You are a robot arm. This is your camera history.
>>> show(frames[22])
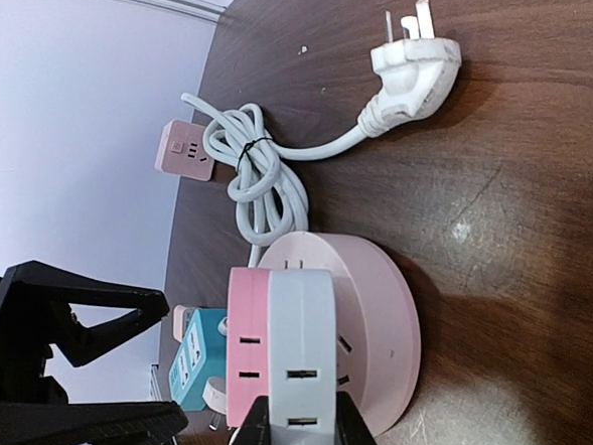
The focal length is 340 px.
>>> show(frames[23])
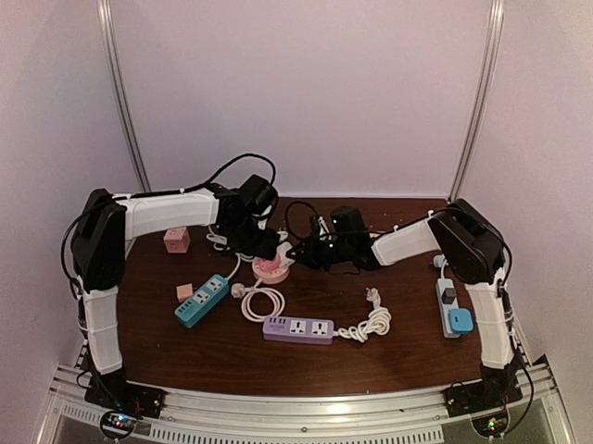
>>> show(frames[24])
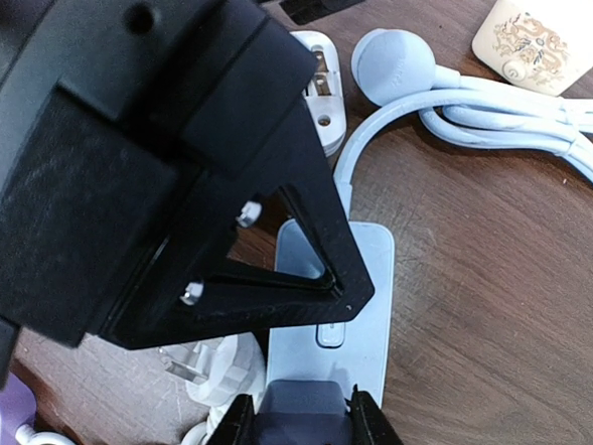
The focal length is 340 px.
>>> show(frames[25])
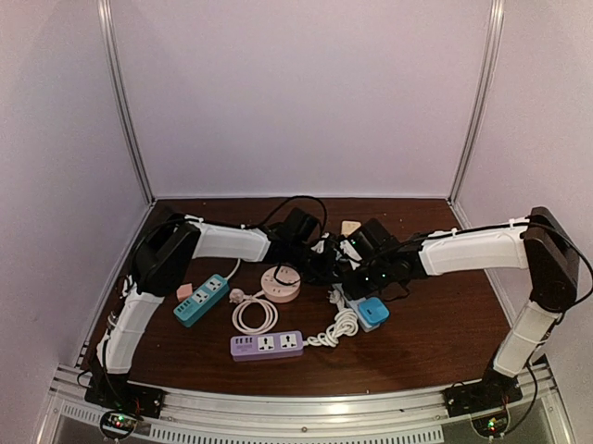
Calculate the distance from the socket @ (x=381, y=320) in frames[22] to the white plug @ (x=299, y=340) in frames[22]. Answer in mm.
44 mm

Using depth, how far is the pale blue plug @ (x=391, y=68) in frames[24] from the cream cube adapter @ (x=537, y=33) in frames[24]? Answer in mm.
80 mm

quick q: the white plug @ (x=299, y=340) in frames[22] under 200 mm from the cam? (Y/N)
Y

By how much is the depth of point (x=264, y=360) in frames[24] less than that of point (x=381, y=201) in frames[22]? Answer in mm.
27 mm

